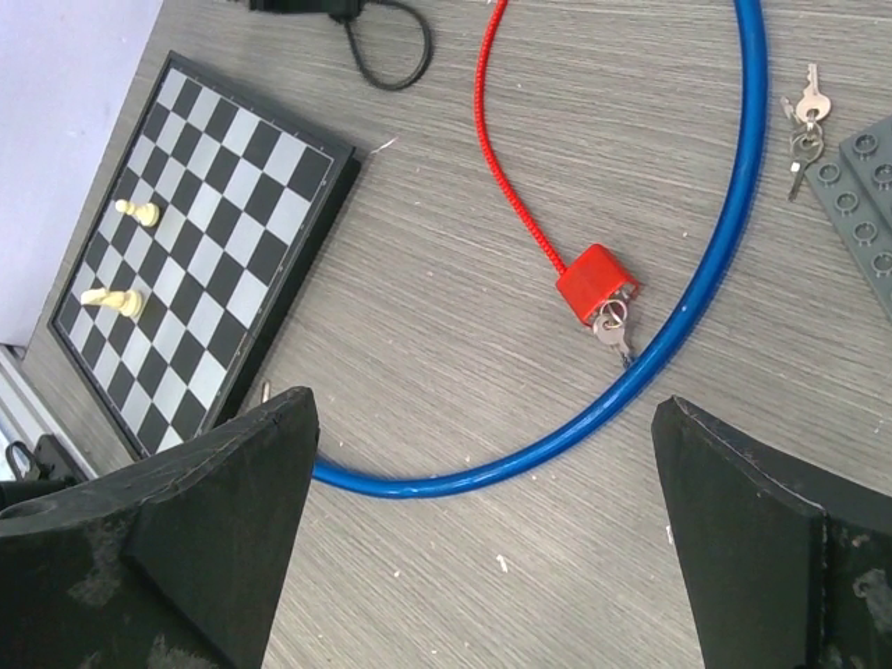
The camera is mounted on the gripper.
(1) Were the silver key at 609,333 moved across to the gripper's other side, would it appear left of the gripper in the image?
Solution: Yes
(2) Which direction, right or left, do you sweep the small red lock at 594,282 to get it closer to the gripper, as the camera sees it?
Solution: Left
